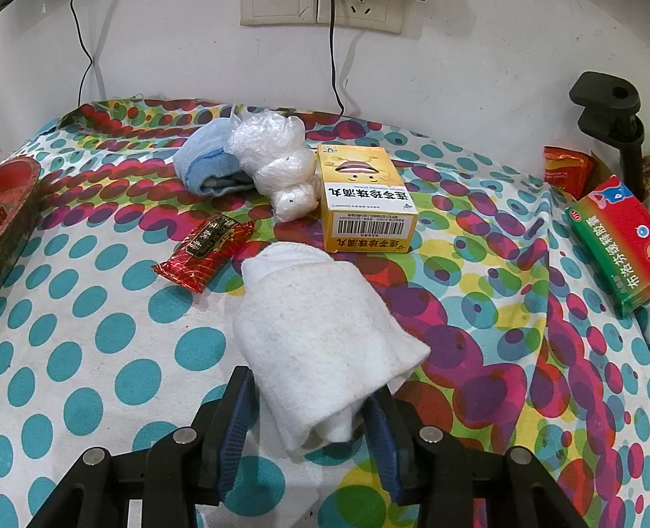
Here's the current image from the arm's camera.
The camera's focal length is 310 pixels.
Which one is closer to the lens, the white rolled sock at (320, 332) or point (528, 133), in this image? The white rolled sock at (320, 332).
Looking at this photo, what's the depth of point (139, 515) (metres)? 0.075 metres.
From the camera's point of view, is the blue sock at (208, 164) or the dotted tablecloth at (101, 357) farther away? The blue sock.
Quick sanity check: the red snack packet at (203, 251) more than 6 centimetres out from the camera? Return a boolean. True
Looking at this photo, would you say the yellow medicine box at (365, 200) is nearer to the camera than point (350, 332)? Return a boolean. False
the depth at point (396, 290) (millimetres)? 166 millimetres.
